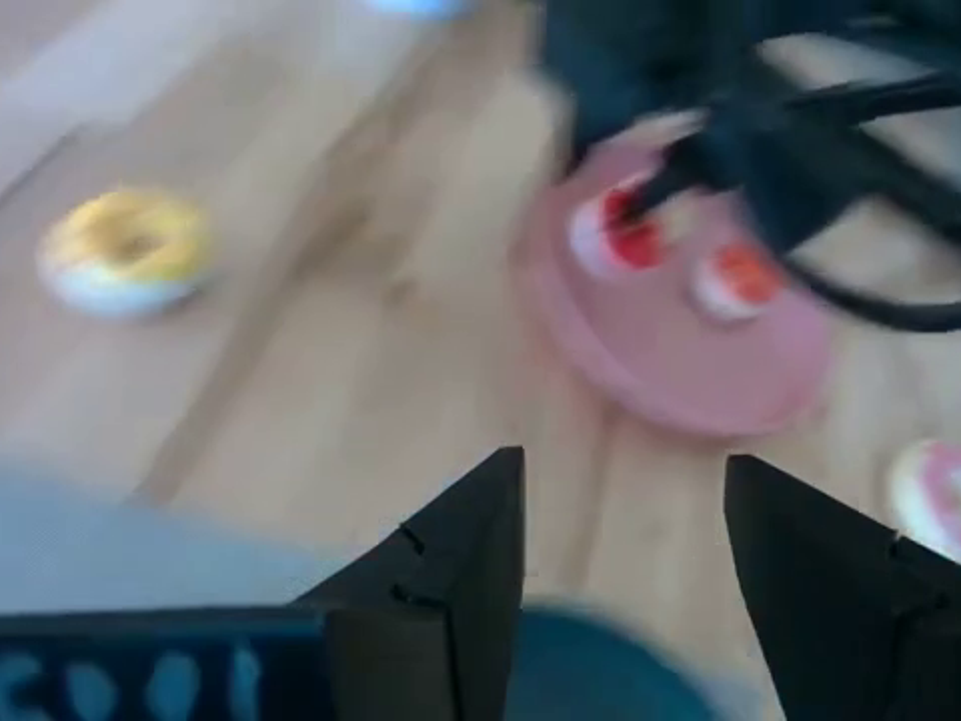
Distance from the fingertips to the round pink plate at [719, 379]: 268mm.
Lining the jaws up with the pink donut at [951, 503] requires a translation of 210mm to the right and 150mm down.
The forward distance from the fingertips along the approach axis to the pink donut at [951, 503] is 233mm.
